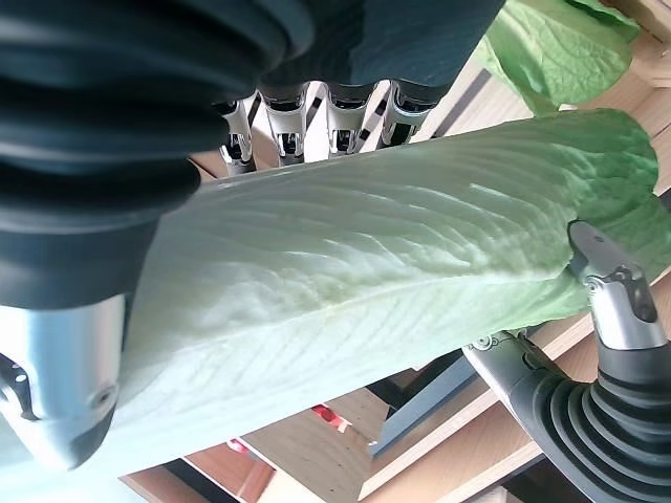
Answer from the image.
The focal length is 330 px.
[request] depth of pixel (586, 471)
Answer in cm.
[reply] 14.3
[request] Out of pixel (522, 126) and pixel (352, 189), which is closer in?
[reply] pixel (352, 189)
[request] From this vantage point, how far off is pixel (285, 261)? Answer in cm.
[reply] 10.2
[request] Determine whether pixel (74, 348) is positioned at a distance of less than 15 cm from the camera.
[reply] Yes
